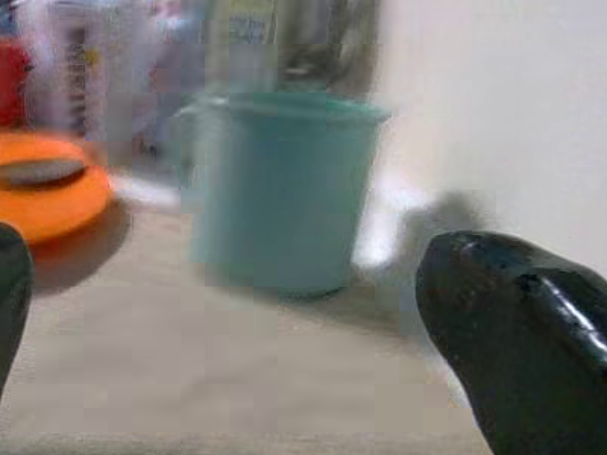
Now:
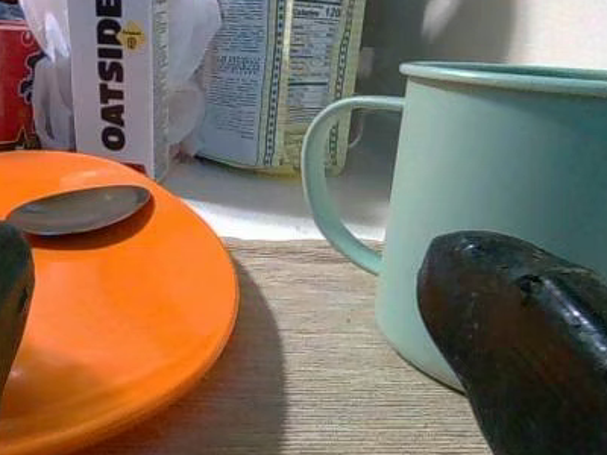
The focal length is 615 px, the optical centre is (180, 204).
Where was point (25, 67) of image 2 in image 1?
[21, 73]
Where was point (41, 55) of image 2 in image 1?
[31, 65]
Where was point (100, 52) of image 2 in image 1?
[69, 67]
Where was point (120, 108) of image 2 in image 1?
[82, 107]
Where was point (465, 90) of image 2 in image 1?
[211, 109]
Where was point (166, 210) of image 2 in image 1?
[90, 178]
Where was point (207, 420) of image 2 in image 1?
[53, 278]
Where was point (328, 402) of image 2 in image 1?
[127, 279]
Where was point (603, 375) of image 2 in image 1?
on the gripper
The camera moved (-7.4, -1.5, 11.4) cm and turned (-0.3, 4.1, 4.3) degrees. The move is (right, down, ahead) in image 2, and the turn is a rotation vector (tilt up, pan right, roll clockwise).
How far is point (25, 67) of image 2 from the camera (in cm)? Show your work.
Same point in image 1: (21, 73)
Lens distortion: small
Without the rotation = (21, 73) rotated by (0.3, -4.1, -4.3) degrees = (-37, 81)
Disparity in x = -37 − 25 = -62 px
Pixels from centre = -37 − 180 = -217 px
Depth = (focal length × move right − pixels from centre × move ahead) ÷ disparity = (615 × (-7.4) − (-217) × 11.4) ÷ (-62) = (-4551 − (-2473.8)) ÷ (-62) = -2077.2 ÷ (-62) = 33.5 cm
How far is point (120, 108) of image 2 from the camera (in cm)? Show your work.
Same point in image 1: (82, 107)
Lens distortion: small
Without the rotation = (82, 107) rotated by (0.3, -4.1, -4.3) degrees = (29, 112)
Disparity in x = 29 − 120 = -91 px
Pixels from centre = 29 − 180 = -151 px
Depth = (focal length × move right − pixels from centre × move ahead) ÷ disparity = (615 × (-7.4) − (-151) × 11.4) ÷ (-91) = (-4551 − (-1721.4)) ÷ (-91) = -2829.6 ÷ (-91) = 31.1 cm
